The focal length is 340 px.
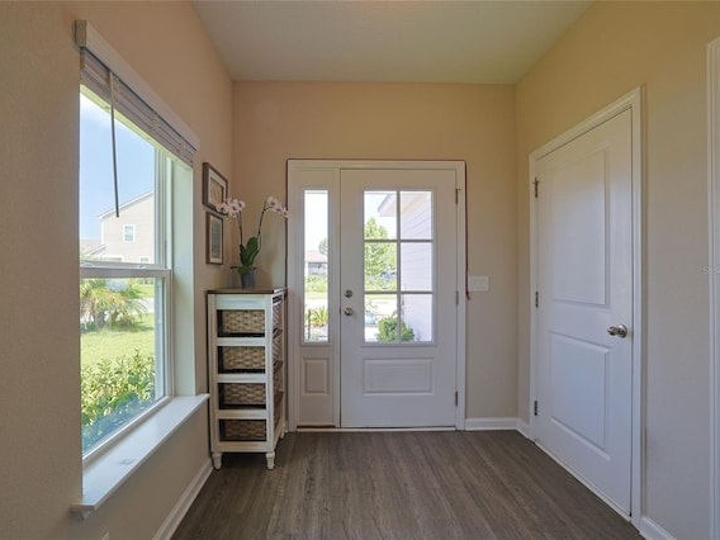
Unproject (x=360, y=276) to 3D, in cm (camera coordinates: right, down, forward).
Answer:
(0, 5, 261)

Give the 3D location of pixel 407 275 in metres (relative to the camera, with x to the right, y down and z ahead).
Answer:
(0.36, 0.04, 2.65)

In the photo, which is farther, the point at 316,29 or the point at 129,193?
the point at 316,29

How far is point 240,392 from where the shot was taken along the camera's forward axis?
6.80 ft

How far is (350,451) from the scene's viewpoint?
2303 mm

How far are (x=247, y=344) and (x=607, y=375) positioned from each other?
1.97m

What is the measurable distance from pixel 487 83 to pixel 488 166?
0.63 metres

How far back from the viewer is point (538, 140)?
247 cm

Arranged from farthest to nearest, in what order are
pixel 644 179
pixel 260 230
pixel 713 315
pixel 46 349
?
pixel 260 230
pixel 644 179
pixel 713 315
pixel 46 349

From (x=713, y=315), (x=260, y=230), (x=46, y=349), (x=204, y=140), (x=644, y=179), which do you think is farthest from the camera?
(x=260, y=230)

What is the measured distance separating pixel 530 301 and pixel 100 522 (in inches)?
102

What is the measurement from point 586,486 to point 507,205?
1857mm

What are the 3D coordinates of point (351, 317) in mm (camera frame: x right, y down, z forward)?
(-70, 360, 2611)

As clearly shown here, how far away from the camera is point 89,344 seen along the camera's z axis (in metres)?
1.15

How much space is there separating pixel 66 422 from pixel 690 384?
2.24 metres

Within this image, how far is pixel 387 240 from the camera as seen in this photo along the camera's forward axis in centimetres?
264

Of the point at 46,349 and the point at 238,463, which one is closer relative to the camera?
the point at 46,349

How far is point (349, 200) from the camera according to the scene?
260 cm

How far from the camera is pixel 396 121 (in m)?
2.65

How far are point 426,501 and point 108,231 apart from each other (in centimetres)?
197

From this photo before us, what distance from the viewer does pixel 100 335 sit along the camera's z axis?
4.00ft

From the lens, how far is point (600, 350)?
1918 millimetres
